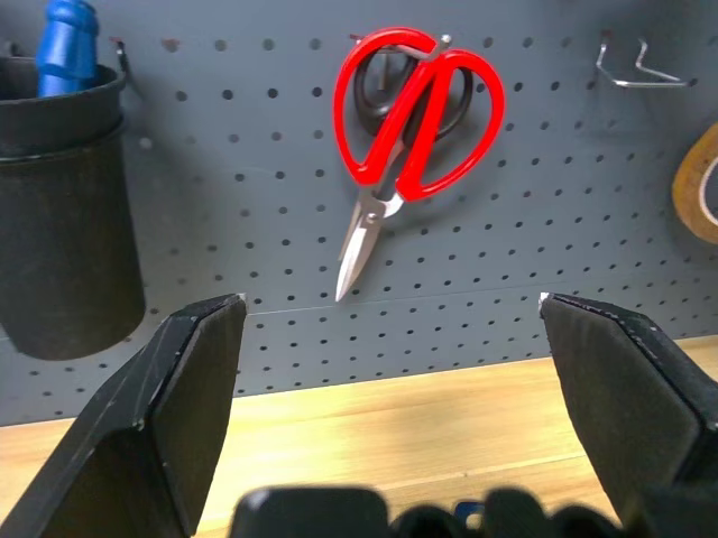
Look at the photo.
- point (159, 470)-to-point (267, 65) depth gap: 16 cm
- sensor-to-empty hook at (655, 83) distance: 25 cm
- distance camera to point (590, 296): 38 cm
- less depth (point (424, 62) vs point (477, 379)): point (424, 62)
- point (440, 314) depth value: 36 cm
